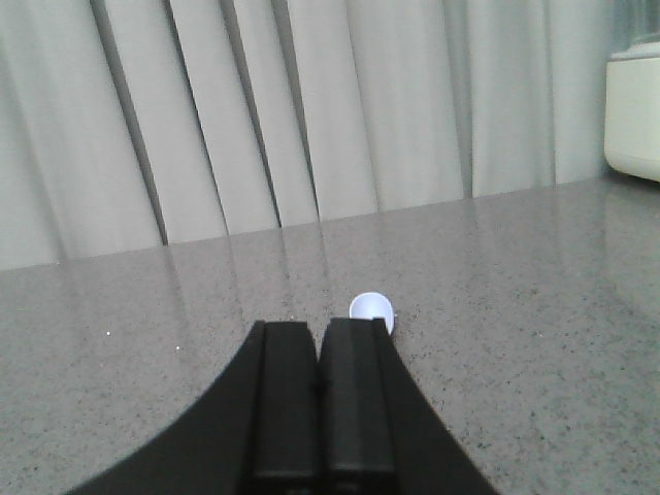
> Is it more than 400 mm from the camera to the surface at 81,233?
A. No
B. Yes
B. Yes
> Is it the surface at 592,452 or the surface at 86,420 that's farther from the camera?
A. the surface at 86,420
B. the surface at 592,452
A. the surface at 86,420
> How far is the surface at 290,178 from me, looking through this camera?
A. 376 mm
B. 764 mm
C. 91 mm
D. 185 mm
B. 764 mm
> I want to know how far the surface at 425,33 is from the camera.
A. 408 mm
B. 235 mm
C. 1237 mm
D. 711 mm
D. 711 mm
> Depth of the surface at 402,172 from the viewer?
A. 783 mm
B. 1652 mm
A. 783 mm
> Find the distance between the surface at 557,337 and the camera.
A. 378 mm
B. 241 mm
A. 378 mm
